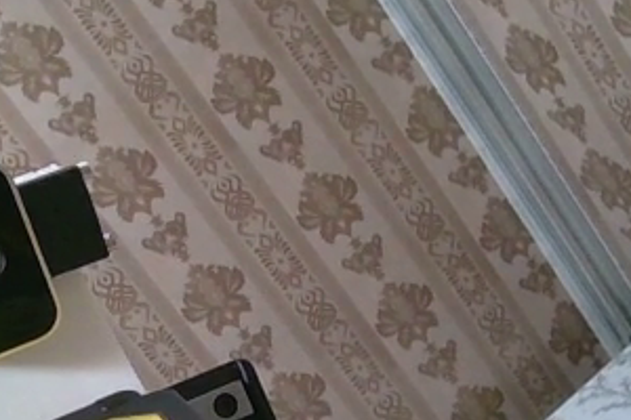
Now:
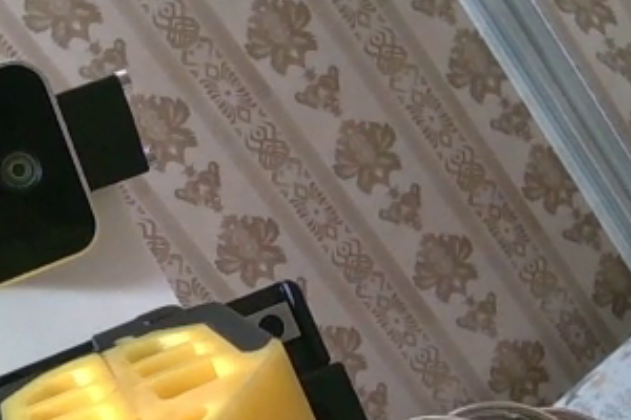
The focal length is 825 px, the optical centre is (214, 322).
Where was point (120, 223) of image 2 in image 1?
[82, 305]
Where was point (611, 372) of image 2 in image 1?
[567, 418]
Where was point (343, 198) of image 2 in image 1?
[307, 248]
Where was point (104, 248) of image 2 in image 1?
[66, 331]
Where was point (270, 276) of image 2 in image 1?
[235, 324]
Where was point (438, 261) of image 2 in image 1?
[399, 309]
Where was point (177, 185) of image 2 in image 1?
[144, 235]
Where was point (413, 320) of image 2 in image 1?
[375, 366]
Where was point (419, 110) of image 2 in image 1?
[380, 163]
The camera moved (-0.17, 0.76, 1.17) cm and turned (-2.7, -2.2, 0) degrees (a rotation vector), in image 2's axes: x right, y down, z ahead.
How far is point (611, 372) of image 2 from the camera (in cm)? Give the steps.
In image 1: (567, 418)
Lens distortion: small
Without the rotation = (567, 418) rotated by (2.7, 2.2, 0) degrees = (603, 380)
Parallax in x = 603 - 611 = -8 px, too small to triangulate
Depth by eye ~ 75.6 cm
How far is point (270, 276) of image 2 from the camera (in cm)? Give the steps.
In image 1: (235, 324)
Lens distortion: small
Without the rotation = (235, 324) rotated by (2.7, 2.2, 0) degrees = (267, 285)
Parallax in y = 285 - 276 = 9 px, too small to triangulate
Depth by eye ~ 77.6 cm
